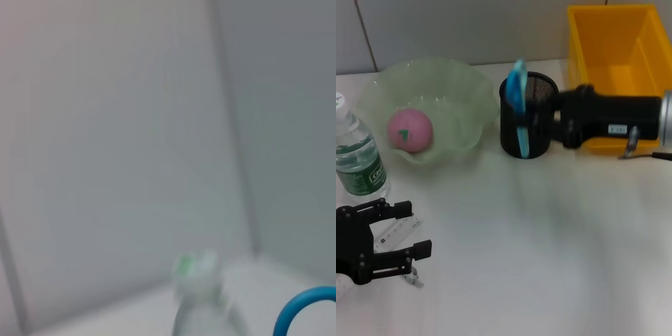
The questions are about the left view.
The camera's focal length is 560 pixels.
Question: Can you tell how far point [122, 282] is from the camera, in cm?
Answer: 82.8

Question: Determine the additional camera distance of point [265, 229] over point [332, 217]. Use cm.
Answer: 16.5

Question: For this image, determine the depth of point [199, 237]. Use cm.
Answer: 85.4

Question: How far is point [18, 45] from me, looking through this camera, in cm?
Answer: 74.7

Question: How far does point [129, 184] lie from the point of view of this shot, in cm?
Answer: 81.1

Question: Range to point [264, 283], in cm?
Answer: 78.1

